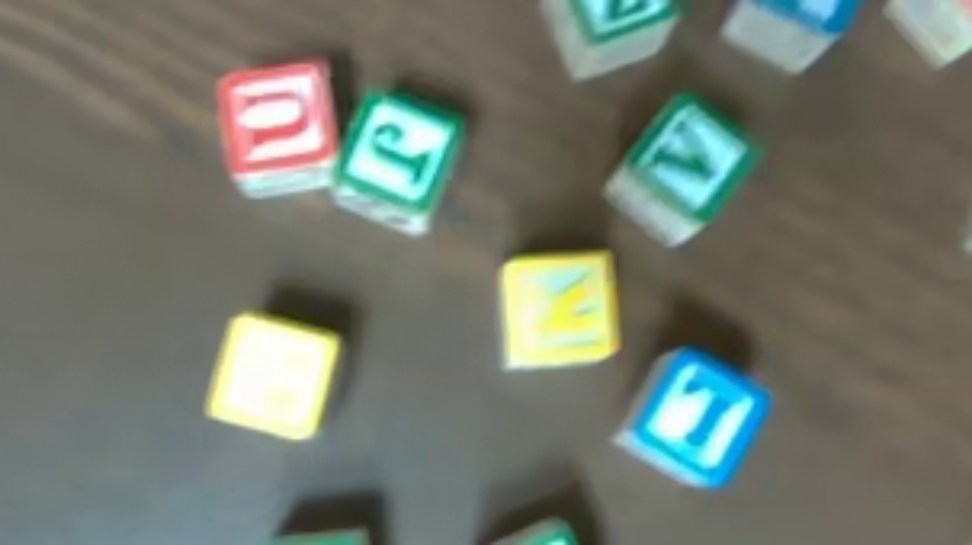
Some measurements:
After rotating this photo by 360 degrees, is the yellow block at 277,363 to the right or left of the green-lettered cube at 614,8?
left
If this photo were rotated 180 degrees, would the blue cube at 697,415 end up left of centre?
yes
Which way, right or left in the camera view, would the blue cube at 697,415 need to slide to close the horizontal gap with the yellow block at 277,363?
left
